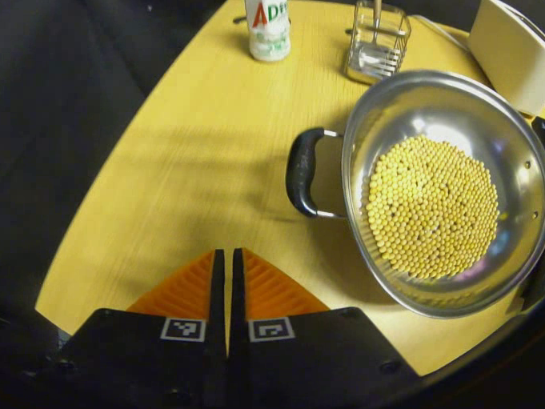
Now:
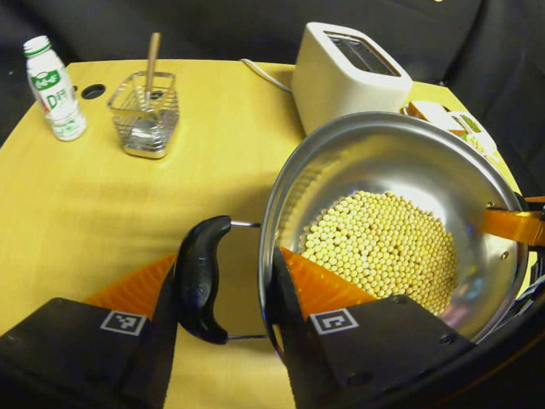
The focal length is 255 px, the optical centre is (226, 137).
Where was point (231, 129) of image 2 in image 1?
hidden
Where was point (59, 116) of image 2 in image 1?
[275, 31]
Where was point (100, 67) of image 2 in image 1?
hidden
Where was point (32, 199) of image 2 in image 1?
[238, 121]
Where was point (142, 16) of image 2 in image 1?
out of view
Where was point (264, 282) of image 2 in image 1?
on the gripper
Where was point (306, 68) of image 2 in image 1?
[482, 34]
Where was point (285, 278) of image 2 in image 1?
on the gripper
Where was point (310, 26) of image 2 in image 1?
out of view
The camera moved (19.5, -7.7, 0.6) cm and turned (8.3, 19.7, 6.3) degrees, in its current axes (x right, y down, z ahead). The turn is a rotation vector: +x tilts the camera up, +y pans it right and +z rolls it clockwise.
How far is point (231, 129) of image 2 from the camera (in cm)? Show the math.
In image 1: hidden, so can't triangulate
Depth by eye ≈ 41.7 cm
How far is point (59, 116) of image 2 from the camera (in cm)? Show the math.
In image 1: (275, 31)
Lens distortion: too large to triangulate
Depth by eye ≈ 34.4 cm
